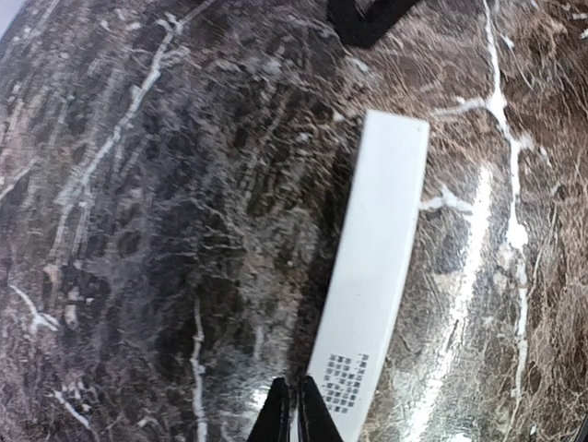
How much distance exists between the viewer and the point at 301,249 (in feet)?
0.494

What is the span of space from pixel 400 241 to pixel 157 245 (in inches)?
4.91

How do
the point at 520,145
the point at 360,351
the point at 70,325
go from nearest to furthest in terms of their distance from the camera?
1. the point at 360,351
2. the point at 520,145
3. the point at 70,325

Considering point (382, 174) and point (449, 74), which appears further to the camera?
point (449, 74)

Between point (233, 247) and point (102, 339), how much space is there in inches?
4.08

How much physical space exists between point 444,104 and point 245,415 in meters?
0.195

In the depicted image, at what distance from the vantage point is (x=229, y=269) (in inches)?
6.06

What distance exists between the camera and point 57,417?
0.154m

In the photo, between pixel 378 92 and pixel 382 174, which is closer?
pixel 382 174

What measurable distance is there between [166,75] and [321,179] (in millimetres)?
127

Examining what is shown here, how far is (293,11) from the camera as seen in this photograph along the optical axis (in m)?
0.177

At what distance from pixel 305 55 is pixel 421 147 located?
93 millimetres

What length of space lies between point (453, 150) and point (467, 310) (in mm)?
80

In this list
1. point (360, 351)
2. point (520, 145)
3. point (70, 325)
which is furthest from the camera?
point (70, 325)

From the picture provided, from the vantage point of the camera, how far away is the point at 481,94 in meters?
0.149

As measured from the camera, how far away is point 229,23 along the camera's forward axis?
0.600 ft

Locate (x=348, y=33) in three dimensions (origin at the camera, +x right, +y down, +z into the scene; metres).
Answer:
(0.024, -0.081, 0.120)

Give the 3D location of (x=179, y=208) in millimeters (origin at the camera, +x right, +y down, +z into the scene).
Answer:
(-62, -7, 164)

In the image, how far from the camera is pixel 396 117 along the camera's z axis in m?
0.126

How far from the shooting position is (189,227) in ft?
0.529

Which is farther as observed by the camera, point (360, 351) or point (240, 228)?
point (240, 228)

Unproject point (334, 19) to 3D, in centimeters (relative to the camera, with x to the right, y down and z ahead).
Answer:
(1.7, -8.4, 11.3)

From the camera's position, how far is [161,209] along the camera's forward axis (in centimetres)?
16.6
